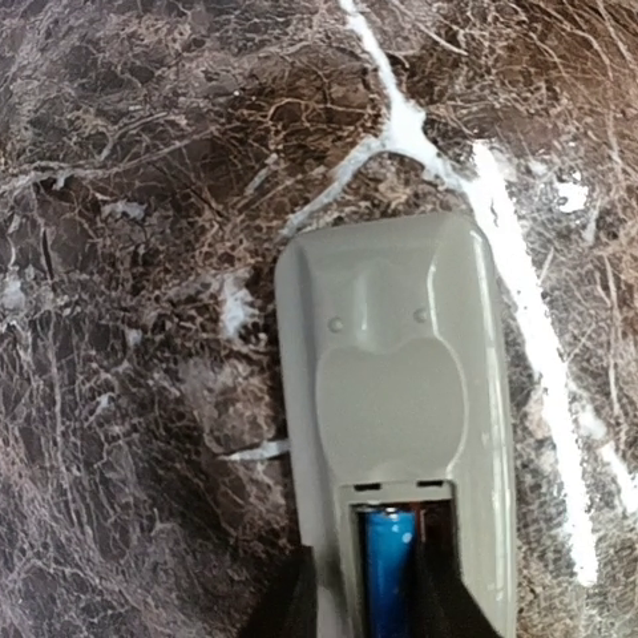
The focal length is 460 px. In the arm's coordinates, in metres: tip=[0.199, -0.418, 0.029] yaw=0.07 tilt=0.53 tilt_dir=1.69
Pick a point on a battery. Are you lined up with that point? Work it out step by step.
Battery: pixel (388, 528)
Spot straight below the gripper: (366, 562)
Error right in the picture ≈ 0.005 m
Error up in the picture ≈ 0.010 m
Picture right, in the arm's axes = (cos(yaw), sin(yaw)) = (cos(0.07), sin(0.07)) = (0.998, 0.070)
Picture up, in the arm's axes = (-sin(yaw), cos(yaw)) = (-0.070, 0.998)
Move = error right × picture right + error up × picture up = 0.005 × (0.998, 0.070) + 0.010 × (-0.070, 0.998) = (0.004, 0.010) m
Target = tip + move = (0.199, -0.418) + (0.004, 0.010) = (0.203, -0.408) m
Length of the move = √(0.004² + 0.010²) = 0.011 m
Lined up (within 0.02 m)? 0.011 < 0.02, so yes
